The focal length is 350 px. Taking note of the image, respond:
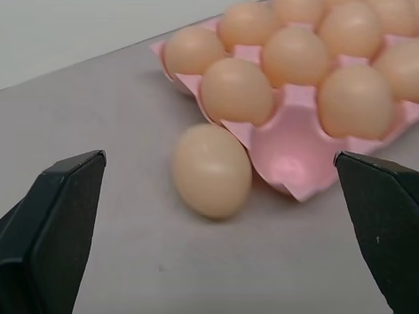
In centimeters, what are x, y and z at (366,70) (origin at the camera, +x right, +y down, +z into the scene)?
(8.6, -4.7, 19.4)

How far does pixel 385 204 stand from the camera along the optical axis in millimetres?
83

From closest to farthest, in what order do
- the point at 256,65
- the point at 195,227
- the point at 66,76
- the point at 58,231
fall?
the point at 58,231, the point at 195,227, the point at 256,65, the point at 66,76

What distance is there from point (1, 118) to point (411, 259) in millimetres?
231

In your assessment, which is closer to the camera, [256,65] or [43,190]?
[43,190]

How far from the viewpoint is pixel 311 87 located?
19.9 centimetres

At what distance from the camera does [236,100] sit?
18.5 centimetres

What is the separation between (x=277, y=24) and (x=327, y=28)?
0.102 ft

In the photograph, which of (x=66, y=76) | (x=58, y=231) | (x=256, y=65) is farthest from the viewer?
(x=66, y=76)

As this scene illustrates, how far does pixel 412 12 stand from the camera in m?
0.24

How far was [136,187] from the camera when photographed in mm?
191

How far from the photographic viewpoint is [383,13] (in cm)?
23.9

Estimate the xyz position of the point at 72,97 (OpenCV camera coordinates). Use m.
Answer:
(-0.095, -0.041, 0.234)

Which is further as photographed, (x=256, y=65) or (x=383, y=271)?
(x=256, y=65)

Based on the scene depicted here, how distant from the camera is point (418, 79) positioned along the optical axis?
0.20 m

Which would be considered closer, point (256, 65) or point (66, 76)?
point (256, 65)

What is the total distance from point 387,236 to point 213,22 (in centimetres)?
19.8

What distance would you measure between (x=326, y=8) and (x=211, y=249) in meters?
0.19

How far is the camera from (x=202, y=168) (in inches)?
6.46

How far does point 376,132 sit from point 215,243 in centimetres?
10.2

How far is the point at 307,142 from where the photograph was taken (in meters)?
0.20

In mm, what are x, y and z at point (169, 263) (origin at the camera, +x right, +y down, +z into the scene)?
(-19, 50, 165)

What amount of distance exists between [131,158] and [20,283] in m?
0.15
